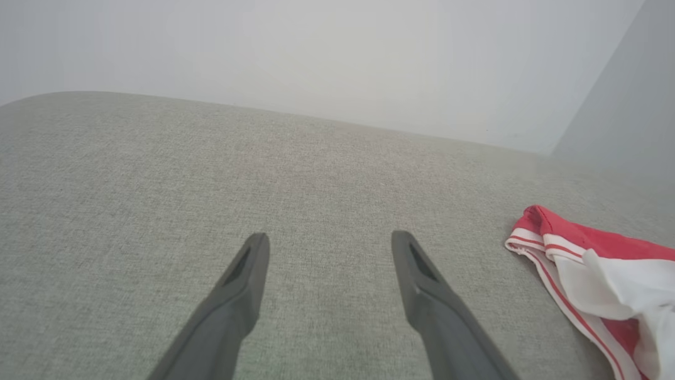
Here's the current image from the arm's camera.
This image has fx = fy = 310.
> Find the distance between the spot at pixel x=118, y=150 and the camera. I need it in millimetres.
272 millimetres
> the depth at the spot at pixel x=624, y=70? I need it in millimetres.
551 millimetres
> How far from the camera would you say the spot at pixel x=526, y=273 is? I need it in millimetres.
217 millimetres
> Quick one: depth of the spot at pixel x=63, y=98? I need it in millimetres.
365 millimetres
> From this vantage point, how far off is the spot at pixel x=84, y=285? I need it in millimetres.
165 millimetres
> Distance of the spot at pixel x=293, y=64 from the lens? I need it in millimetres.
540 millimetres
